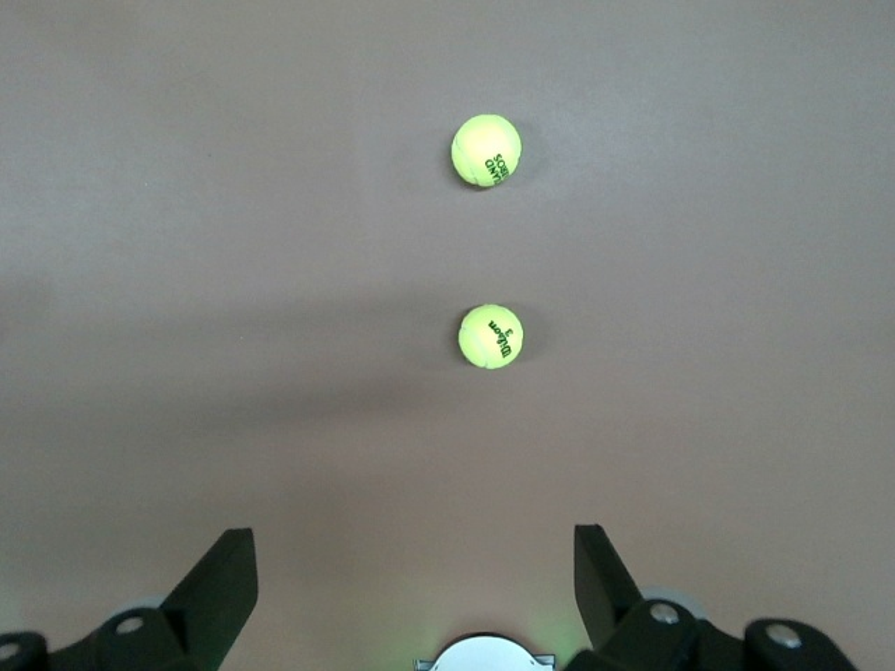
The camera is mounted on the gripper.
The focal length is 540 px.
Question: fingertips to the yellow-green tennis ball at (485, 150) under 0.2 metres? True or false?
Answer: false

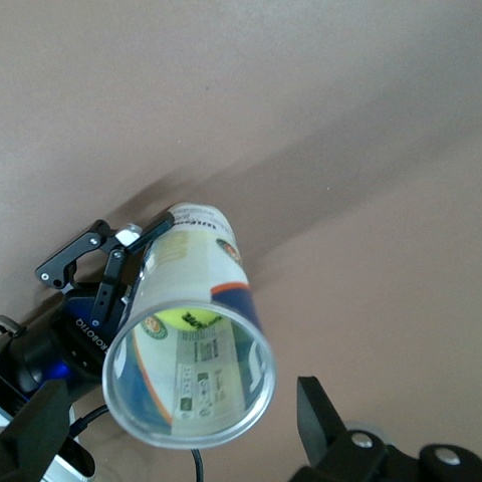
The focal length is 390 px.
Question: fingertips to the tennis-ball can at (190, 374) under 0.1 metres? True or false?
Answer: true

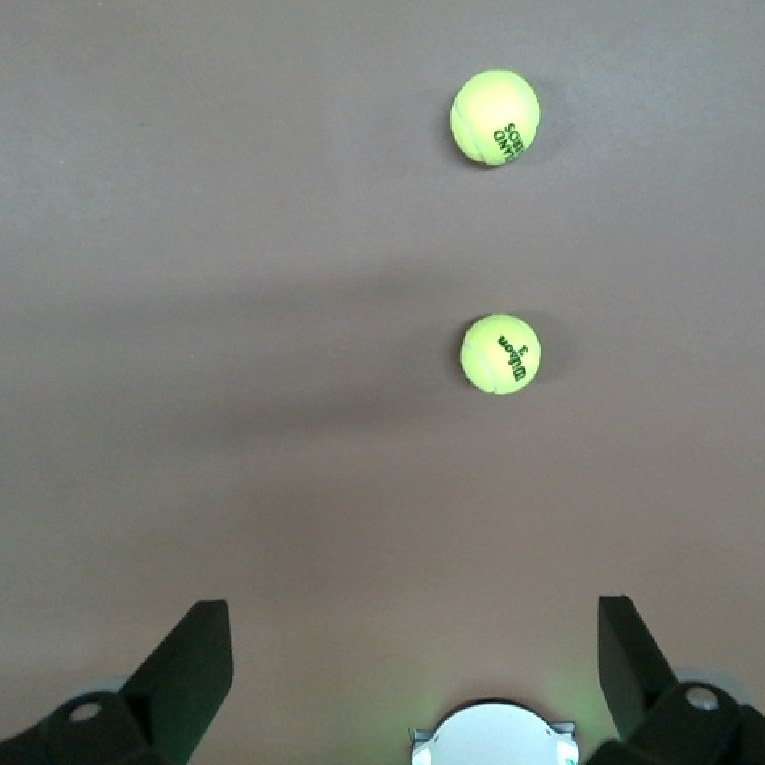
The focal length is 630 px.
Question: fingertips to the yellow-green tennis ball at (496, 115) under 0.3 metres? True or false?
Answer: false

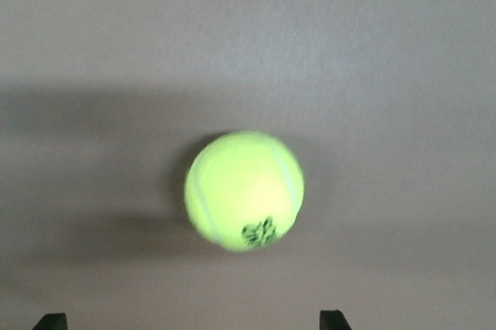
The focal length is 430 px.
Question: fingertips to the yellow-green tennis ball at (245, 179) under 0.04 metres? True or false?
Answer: false

